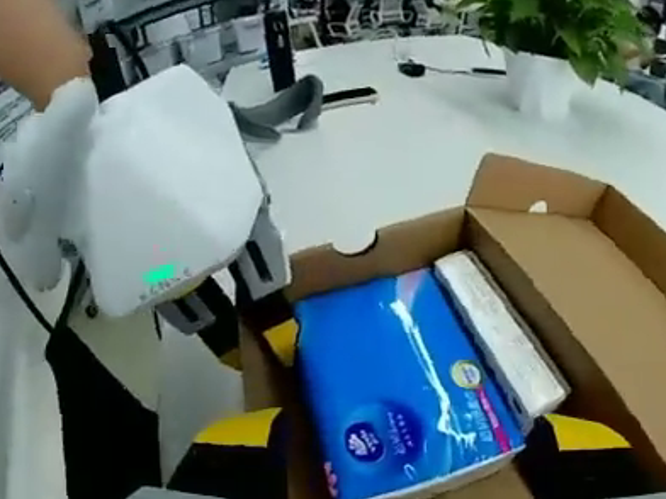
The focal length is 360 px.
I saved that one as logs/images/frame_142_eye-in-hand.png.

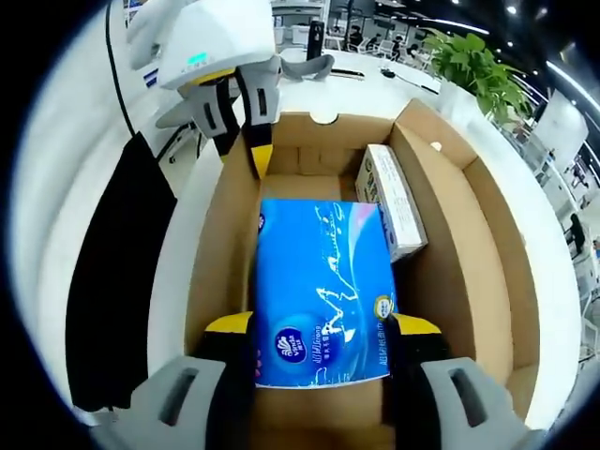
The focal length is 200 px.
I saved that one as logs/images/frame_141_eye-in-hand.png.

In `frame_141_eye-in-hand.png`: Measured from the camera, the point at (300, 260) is 4.9 inches away.
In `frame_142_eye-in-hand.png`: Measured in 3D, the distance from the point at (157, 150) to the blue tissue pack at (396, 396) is 5.8 inches.
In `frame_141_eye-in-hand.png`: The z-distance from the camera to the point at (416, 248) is 5.3 inches.
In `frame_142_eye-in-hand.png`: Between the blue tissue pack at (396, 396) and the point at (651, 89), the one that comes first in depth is the blue tissue pack at (396, 396).
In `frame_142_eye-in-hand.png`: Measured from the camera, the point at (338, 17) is 172.3 inches away.
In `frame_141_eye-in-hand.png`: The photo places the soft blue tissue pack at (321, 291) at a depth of 4.5 inches.
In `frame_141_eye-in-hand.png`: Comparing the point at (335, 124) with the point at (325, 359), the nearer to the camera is the point at (325, 359).
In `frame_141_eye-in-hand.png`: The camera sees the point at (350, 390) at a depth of 5.0 inches.
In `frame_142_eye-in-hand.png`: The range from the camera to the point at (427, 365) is 6.9 inches.
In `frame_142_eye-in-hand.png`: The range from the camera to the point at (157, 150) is 3.5 inches.
